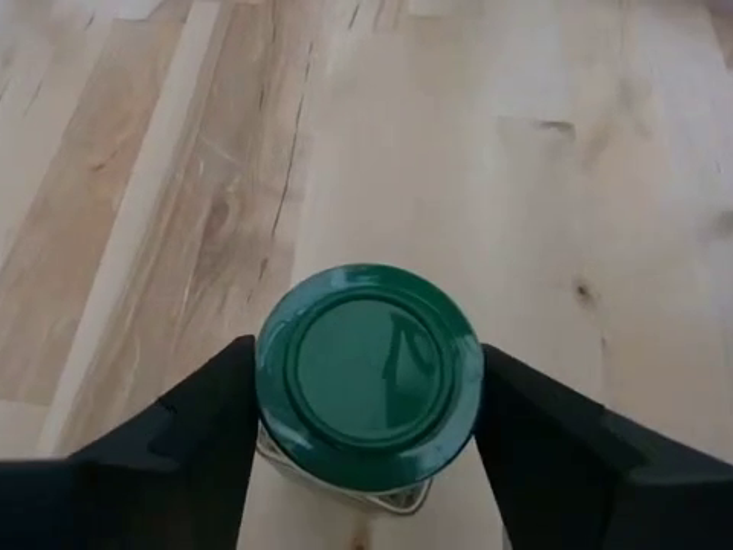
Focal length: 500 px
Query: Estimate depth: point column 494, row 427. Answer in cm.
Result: The depth of point column 494, row 427 is 9.3 centimetres.
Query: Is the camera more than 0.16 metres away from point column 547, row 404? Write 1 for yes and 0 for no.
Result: 0
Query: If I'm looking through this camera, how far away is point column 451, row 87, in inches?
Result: In camera coordinates, point column 451, row 87 has a depth of 10.9 inches.
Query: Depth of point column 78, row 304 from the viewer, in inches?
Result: In this image, the depth of point column 78, row 304 is roughly 8.1 inches.
